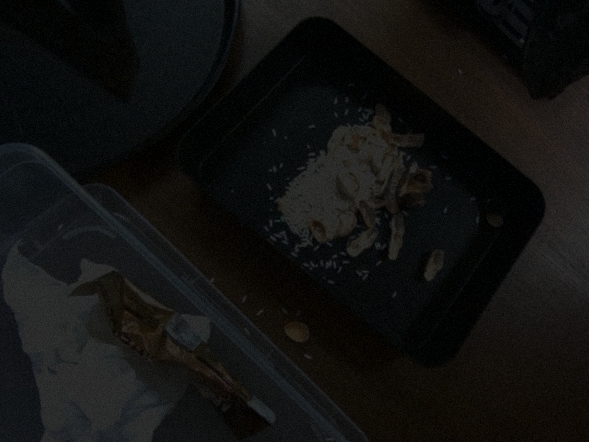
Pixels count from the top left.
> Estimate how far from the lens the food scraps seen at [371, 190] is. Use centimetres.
35.2 cm.
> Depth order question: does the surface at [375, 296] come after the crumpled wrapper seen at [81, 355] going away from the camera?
Yes.
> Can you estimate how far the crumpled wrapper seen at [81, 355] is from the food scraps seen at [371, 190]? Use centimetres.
25.6 cm.
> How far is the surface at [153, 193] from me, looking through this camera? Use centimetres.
34.8 cm.
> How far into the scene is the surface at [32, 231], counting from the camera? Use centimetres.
32.7 cm.
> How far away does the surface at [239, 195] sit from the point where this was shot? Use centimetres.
35.1 cm.
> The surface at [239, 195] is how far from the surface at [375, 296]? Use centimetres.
14.7 cm.
